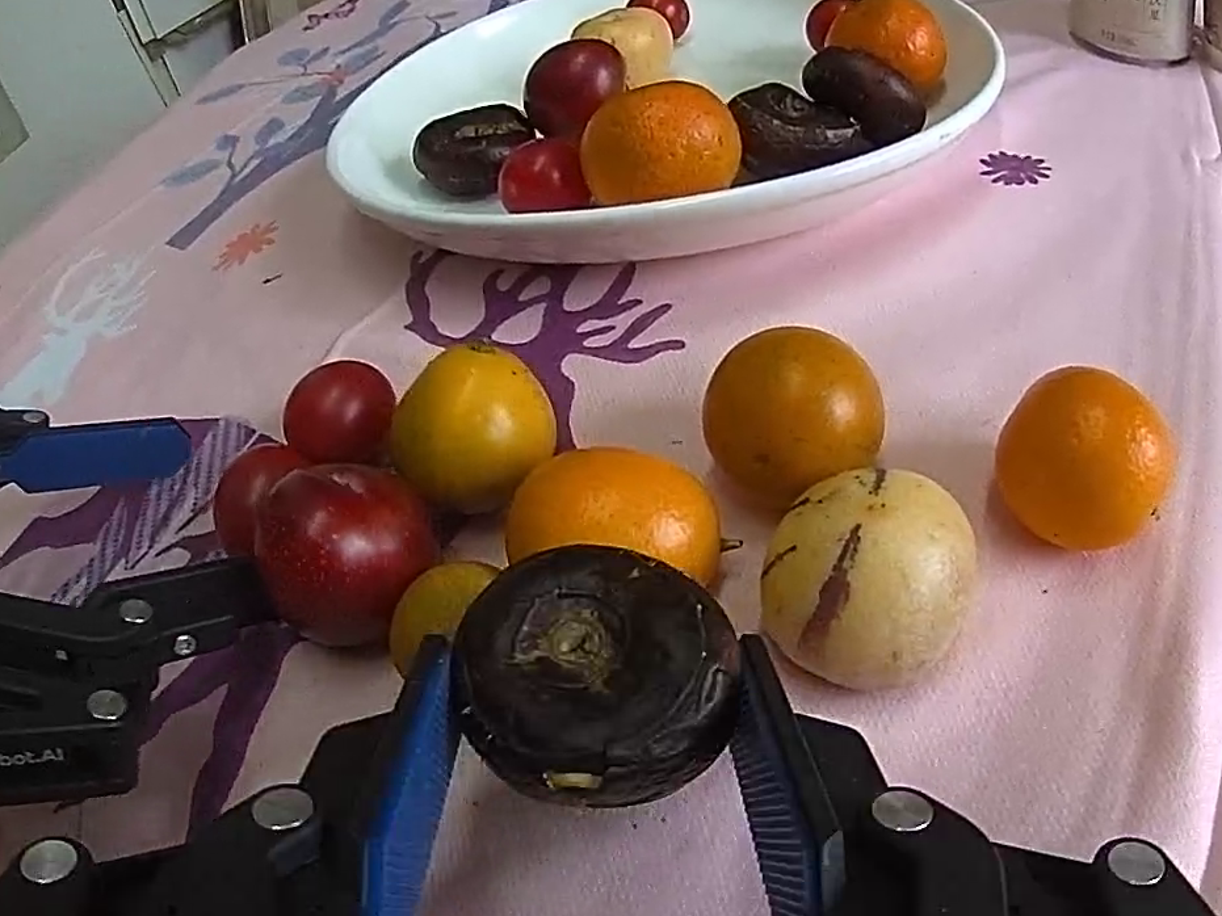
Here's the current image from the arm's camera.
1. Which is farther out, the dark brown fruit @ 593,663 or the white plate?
white plate
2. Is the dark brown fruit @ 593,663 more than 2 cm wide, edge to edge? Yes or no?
yes
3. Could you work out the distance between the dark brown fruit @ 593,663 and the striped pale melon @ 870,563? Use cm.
4.8
